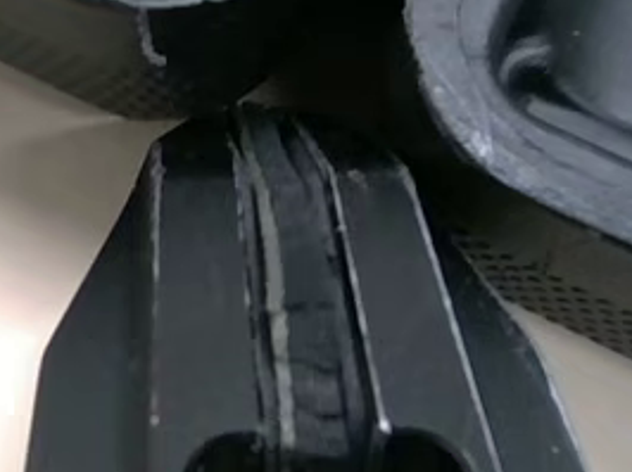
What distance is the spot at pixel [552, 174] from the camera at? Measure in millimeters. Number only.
68
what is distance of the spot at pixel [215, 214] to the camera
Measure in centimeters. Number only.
6.5
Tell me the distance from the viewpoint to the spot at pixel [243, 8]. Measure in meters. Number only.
0.069
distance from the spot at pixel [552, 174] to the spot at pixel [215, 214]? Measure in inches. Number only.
1.0
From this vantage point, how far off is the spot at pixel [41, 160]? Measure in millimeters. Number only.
94
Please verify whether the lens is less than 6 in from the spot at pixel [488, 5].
yes
